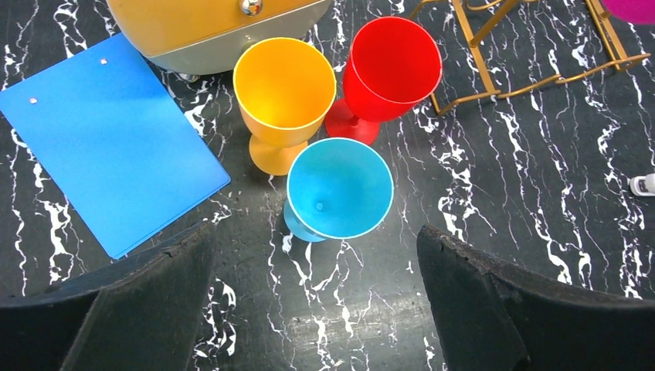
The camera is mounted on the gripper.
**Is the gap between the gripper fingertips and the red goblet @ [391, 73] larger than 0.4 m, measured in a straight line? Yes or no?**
No

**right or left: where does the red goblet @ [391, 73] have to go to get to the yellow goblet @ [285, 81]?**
Left

